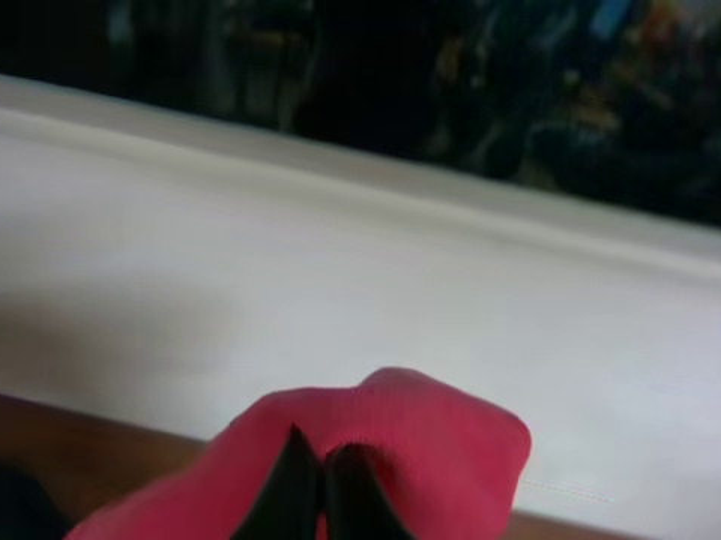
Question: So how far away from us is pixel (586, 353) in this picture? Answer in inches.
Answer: 17.8 inches

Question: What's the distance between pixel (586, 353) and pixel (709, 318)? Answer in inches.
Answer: 3.8 inches

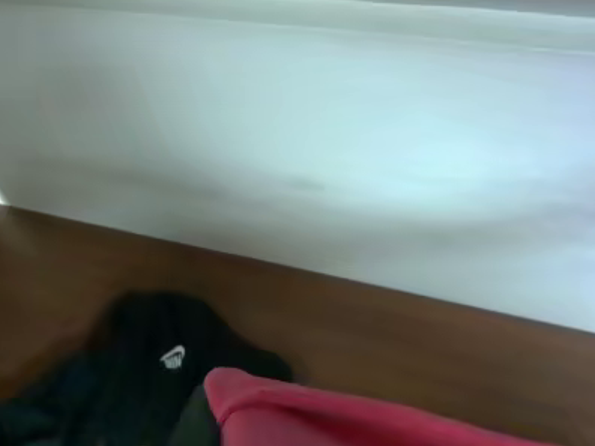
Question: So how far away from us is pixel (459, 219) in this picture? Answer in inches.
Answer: 21.4 inches

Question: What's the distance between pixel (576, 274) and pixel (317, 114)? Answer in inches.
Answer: 13.2 inches

